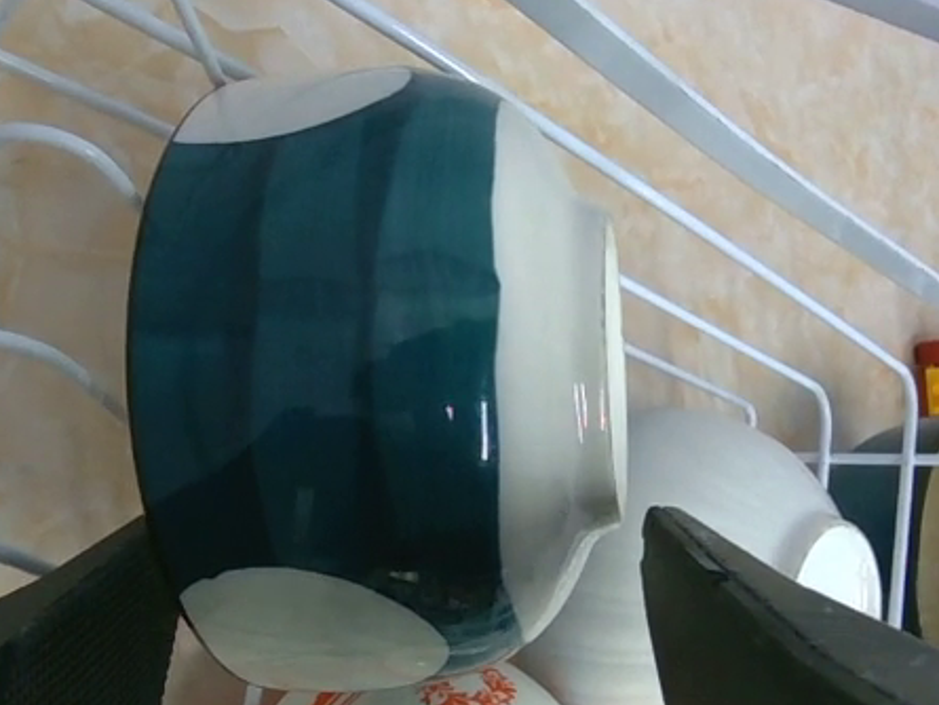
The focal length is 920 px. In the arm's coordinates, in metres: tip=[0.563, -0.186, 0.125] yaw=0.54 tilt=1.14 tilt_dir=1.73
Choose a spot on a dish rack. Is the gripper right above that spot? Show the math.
Dish rack: at (575, 20)
Going straight down, the gripper lands at: (413, 530)
Offset right in the picture ≈ 0.020 m
Offset up in the picture ≈ 0.088 m
Picture right, in the arm's axes = (cos(yaw), sin(yaw)) = (cos(0.54), sin(0.54)) = (0.858, 0.514)
Picture up, in the arm's axes = (-sin(yaw), cos(yaw)) = (-0.514, 0.858)
Move = offset right · picture right + offset up · picture up = 0.020 · (0.858, 0.514) + 0.088 · (-0.514, 0.858) = (-0.028, 0.086) m
Goal = tip + move = (0.563, -0.186) + (-0.028, 0.086) = (0.535, -0.100) m
Distance to move = √((-0.028)² + 0.086²) = 0.090 m
Lined up (within 0.02 m)? 0.090 ≥ 0.02, so no
